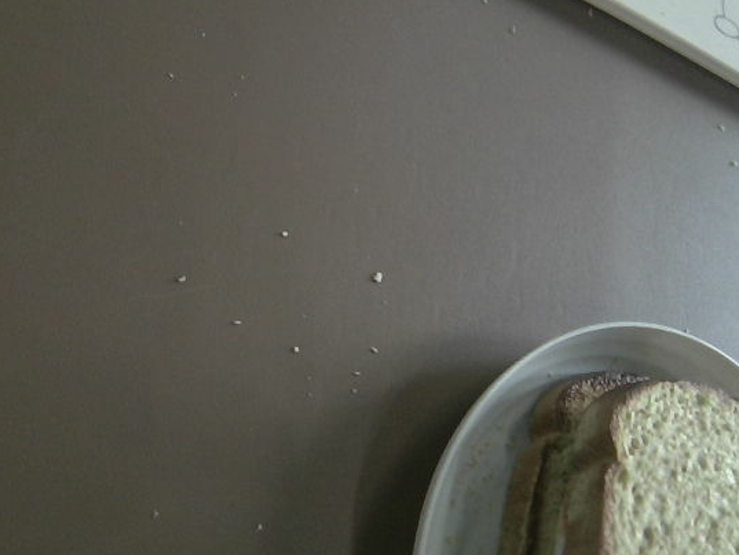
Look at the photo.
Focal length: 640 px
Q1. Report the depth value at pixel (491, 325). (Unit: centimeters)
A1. 26.2

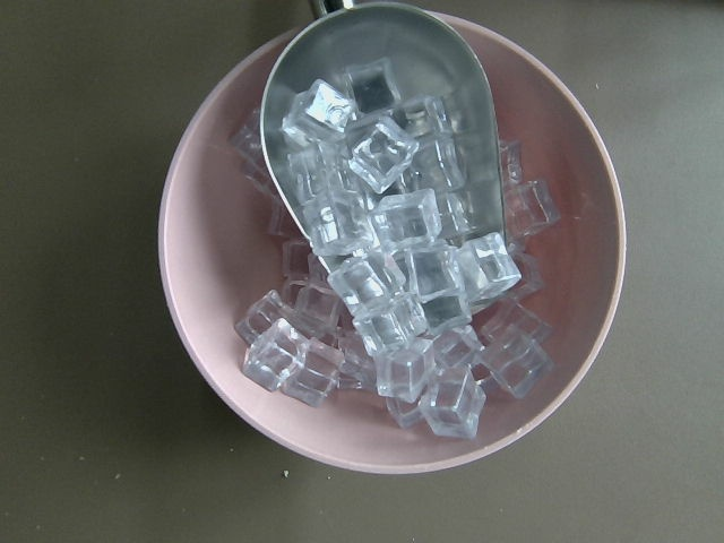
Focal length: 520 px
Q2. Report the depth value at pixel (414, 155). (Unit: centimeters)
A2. 23.5

